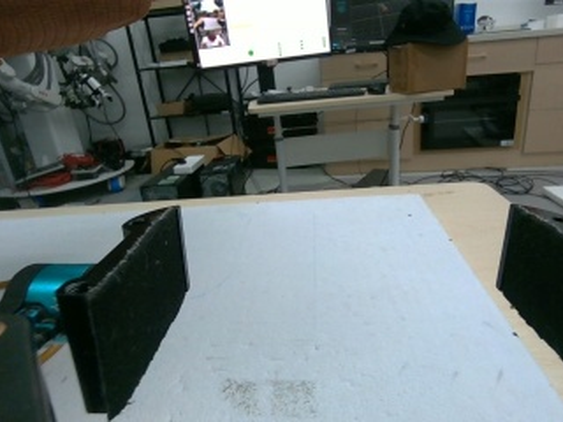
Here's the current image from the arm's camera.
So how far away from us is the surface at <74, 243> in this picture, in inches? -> The estimated depth of the surface at <74, 243> from the camera is 17.4 in.
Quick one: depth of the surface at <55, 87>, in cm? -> Along the camera's viewing axis, the surface at <55, 87> is 283.2 cm out.
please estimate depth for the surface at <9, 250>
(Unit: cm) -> From where the picture was taken, the surface at <9, 250> is about 43.9 cm away.
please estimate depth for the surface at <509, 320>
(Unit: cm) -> In this image, the depth of the surface at <509, 320> is roughly 24.2 cm.
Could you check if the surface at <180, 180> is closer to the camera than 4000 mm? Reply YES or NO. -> YES
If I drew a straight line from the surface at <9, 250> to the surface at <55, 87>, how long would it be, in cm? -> The distance of the surface at <9, 250> from the surface at <55, 87> is about 289.3 cm.
